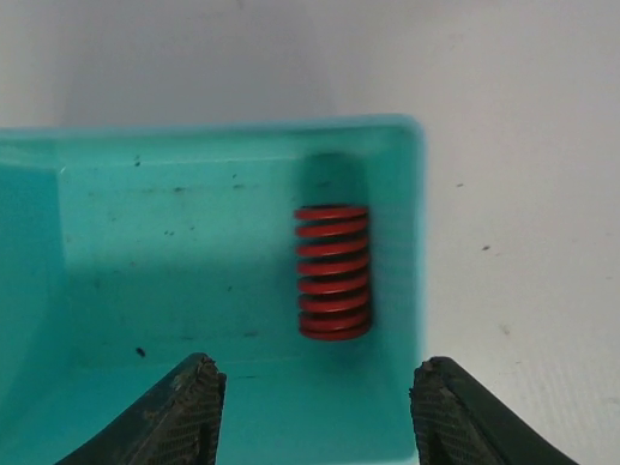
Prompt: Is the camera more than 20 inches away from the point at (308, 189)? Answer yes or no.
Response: No.

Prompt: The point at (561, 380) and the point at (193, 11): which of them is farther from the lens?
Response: point at (561, 380)

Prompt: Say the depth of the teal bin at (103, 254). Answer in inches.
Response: 7.9

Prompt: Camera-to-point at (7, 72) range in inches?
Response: 7.4

